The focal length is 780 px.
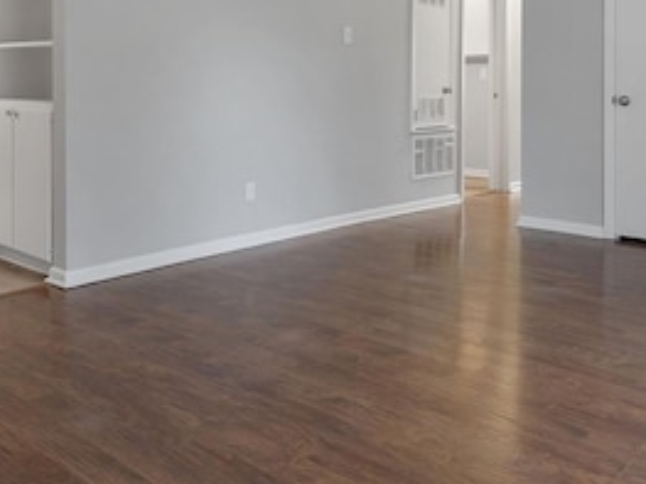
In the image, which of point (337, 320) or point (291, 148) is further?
point (291, 148)

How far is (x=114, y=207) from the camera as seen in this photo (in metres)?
4.14

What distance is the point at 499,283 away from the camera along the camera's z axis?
164 inches

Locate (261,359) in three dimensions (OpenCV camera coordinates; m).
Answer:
(-0.24, 0.44, 2.99)

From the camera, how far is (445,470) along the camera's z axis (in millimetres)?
2182

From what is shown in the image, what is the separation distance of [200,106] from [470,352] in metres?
2.26

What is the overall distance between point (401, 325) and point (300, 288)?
737mm

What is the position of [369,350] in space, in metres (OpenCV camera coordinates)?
(0.18, 0.41, 3.12)

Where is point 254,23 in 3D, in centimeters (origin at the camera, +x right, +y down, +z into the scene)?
(-44, -138, 480)

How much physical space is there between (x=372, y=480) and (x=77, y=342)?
5.00 ft

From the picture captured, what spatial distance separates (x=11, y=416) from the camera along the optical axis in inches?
95.9

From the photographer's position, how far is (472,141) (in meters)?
8.77

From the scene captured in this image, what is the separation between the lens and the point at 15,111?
420 centimetres

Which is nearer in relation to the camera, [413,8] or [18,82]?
[18,82]

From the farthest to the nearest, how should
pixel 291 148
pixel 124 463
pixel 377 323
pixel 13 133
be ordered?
pixel 291 148, pixel 13 133, pixel 377 323, pixel 124 463

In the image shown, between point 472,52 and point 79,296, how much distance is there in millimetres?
6162

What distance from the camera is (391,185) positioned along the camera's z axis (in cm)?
609

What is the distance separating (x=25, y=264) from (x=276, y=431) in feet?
8.31

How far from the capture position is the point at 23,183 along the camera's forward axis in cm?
420

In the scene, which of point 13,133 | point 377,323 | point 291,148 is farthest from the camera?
point 291,148

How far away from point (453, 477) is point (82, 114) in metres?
2.68

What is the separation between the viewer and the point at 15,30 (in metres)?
4.61

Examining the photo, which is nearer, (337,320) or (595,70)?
(337,320)
